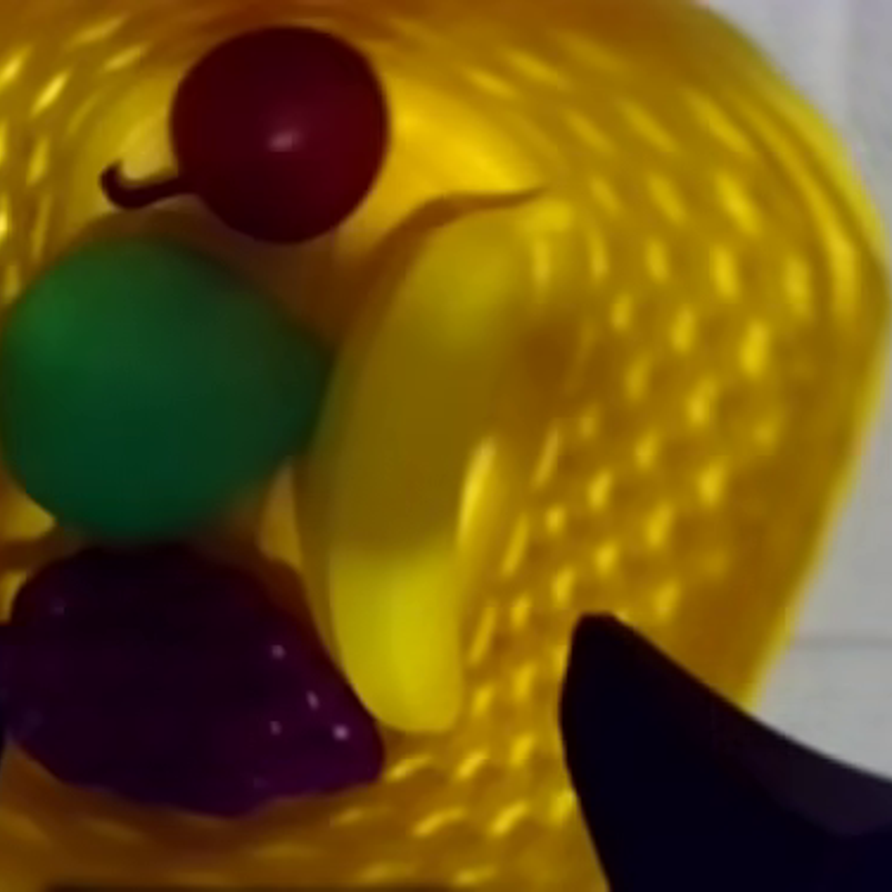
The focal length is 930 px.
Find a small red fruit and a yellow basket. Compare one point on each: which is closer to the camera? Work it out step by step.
Small red fruit: at (278, 129), depth ~ 16.8 cm
Yellow basket: at (684, 311), depth ~ 19.3 cm
Compare the depths: 16.8 < 19.3
Closer: small red fruit
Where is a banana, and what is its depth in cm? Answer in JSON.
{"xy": [432, 475], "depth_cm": 21.1}
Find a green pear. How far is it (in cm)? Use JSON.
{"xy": [145, 390], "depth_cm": 16.9}
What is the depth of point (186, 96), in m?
0.171
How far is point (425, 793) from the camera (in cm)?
23.0
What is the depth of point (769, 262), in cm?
16.2
